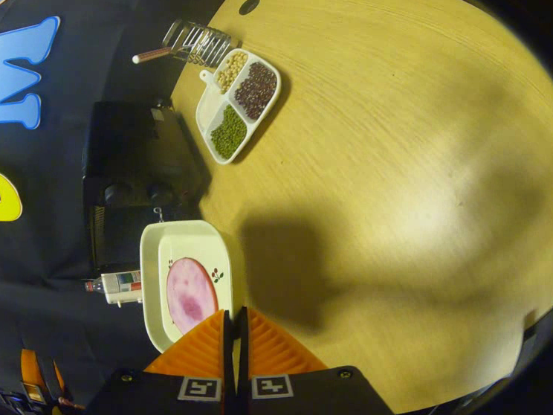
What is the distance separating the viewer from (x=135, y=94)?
1.436 feet

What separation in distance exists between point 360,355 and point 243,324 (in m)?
0.143

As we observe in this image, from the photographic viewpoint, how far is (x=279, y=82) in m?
0.226

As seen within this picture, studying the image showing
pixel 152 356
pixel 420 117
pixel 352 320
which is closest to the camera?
pixel 420 117

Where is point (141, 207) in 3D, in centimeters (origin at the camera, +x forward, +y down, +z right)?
(32.9, -0.1, -20.8)

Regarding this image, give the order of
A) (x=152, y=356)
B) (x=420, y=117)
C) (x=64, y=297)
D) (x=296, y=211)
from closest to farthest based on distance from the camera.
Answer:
1. (x=420, y=117)
2. (x=296, y=211)
3. (x=64, y=297)
4. (x=152, y=356)

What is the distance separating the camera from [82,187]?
232 millimetres

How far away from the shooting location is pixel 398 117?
0.159 meters

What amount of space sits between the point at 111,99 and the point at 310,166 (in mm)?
514

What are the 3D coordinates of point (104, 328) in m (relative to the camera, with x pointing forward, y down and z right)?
(0.921, 0.794, -0.934)

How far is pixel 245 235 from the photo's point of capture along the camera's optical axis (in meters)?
0.300

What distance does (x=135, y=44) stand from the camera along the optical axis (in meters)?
0.324

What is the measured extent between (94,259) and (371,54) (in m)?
0.592

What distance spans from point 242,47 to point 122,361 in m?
1.629

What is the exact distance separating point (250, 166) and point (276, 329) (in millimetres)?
224

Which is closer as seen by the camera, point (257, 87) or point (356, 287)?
point (356, 287)

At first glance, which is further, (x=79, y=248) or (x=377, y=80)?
(x=79, y=248)

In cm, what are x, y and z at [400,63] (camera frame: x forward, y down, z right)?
(14.4, -13.4, 11.4)

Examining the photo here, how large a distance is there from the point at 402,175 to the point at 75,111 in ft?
2.119

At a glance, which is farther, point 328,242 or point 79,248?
point 79,248

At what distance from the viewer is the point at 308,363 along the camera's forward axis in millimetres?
81

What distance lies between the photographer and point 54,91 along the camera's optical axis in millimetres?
289

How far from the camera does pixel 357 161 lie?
19.0 cm
